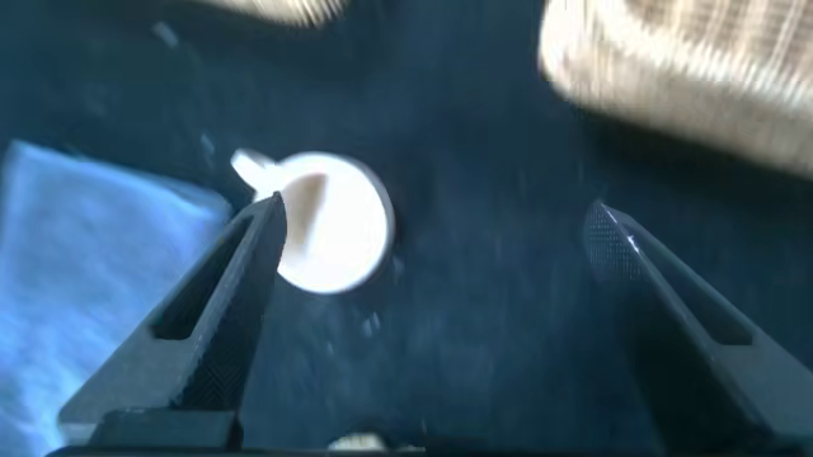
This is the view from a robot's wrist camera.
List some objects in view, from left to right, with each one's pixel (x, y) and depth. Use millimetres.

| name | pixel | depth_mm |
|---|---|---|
| blue cloth | [89, 248] | 212 |
| white mug | [341, 220] | 172 |

